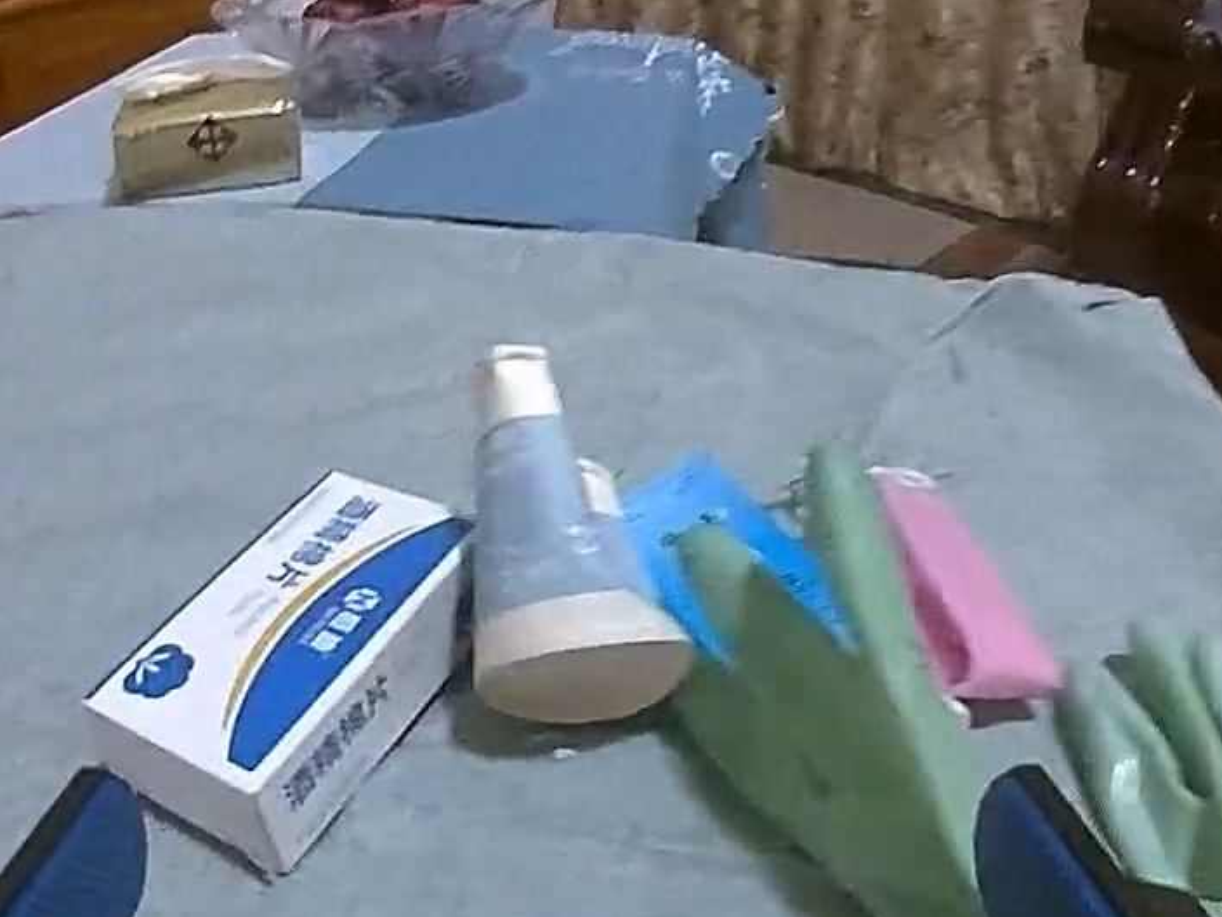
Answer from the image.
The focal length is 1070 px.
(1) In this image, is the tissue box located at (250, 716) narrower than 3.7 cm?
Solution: no
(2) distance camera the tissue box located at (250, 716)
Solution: 22.6 cm
